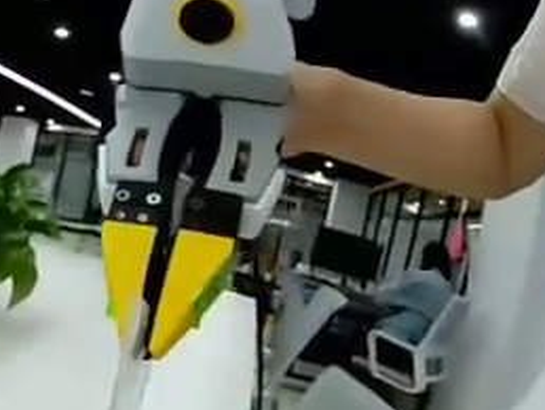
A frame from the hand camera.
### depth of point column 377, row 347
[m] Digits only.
2.42

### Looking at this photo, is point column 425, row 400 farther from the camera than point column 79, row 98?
no

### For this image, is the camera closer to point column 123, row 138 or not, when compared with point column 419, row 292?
yes

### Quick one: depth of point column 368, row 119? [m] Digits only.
0.32

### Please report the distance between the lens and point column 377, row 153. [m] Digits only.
0.34

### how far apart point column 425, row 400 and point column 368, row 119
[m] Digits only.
2.69

